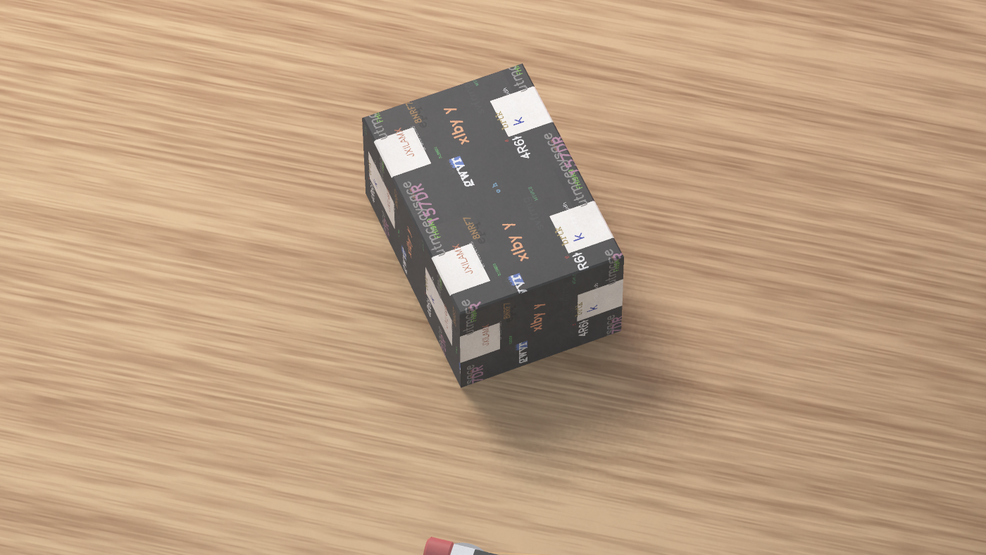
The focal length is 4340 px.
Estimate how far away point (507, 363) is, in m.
1.968
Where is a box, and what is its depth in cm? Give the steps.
Location: (493, 225)
Opposite edges: (430, 94), (557, 353)
Apparent size = sqrt((557 - 430)^2 + (353 - 94)^2) = 288 px
Physical size ≈ 13.2 cm
Distance from the camera = focal length * physical size / apparent size = 4340 * 13.2 / 288 = 198.9 cm
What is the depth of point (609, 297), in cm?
195.8
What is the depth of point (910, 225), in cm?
201.9
